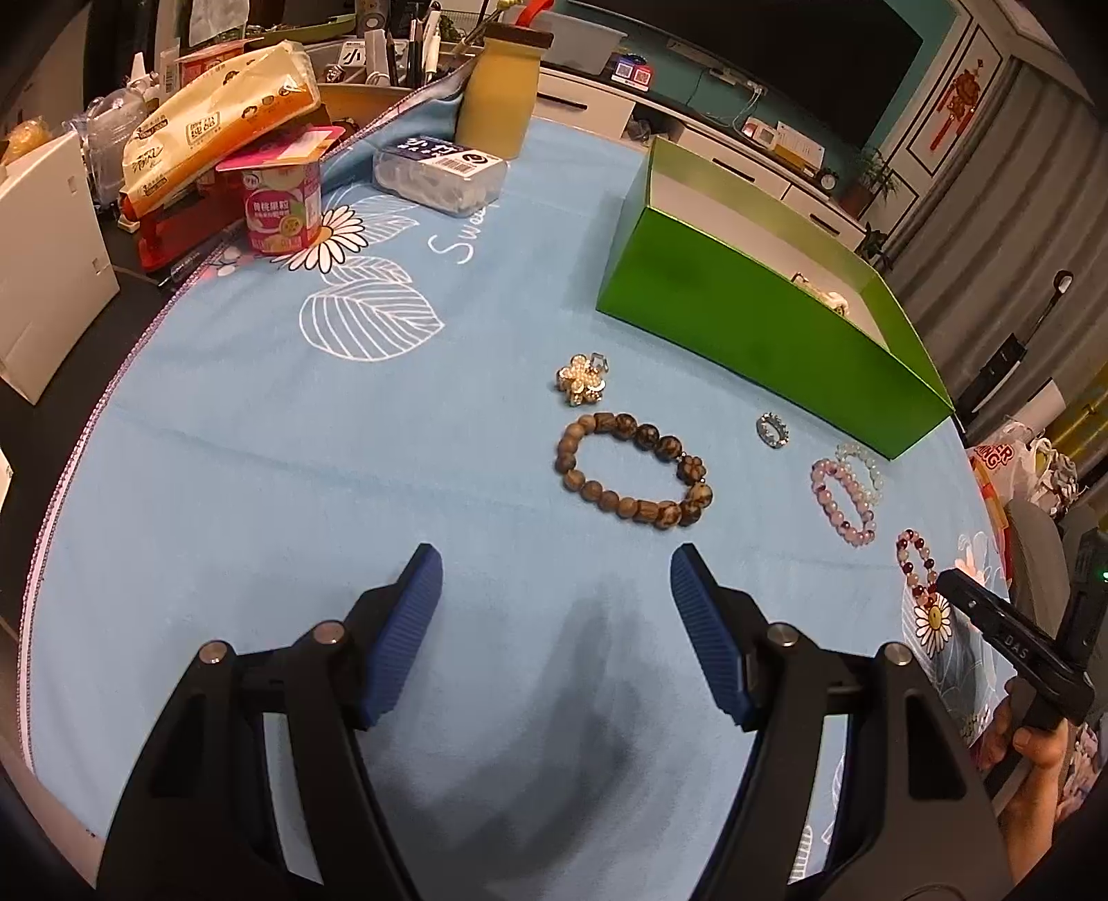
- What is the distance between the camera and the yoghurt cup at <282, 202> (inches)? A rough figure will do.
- 7 inches.
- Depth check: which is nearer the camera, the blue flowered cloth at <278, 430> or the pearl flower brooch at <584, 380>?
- The blue flowered cloth.
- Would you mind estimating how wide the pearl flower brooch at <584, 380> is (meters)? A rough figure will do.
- 0.02 meters.
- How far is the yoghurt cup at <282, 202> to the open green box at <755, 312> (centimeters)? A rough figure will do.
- 27 centimeters.
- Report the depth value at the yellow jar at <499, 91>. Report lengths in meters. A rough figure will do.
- 0.28 meters.
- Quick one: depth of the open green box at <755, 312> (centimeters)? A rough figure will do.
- 21 centimeters.
